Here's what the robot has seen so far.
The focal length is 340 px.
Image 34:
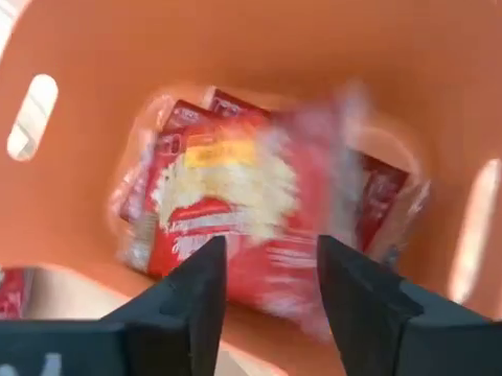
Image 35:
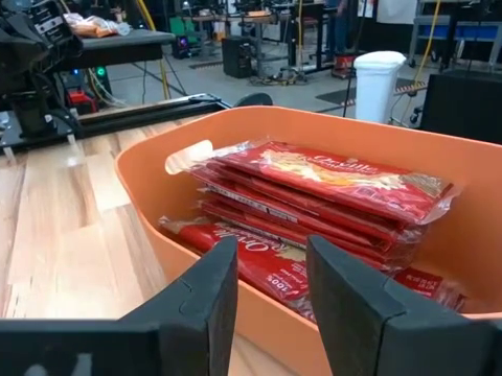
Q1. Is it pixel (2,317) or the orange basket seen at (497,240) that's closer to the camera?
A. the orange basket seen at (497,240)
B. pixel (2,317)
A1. A

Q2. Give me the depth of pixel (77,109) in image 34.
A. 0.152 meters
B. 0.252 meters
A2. B

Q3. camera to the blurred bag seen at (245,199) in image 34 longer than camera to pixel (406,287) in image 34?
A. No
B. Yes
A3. B

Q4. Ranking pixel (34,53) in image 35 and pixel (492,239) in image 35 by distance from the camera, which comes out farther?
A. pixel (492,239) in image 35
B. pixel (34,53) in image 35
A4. B

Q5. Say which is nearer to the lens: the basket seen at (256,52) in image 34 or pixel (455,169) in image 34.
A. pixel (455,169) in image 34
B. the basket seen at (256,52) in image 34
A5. A

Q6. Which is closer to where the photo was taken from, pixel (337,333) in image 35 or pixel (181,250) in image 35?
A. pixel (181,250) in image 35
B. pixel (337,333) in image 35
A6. B

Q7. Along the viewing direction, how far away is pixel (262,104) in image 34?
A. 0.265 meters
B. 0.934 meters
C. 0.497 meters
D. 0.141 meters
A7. A

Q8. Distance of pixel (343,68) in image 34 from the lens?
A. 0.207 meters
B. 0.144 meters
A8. A

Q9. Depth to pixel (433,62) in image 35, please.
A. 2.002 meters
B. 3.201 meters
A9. B

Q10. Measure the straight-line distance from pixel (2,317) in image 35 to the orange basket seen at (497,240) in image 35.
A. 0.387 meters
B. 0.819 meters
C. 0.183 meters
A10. A

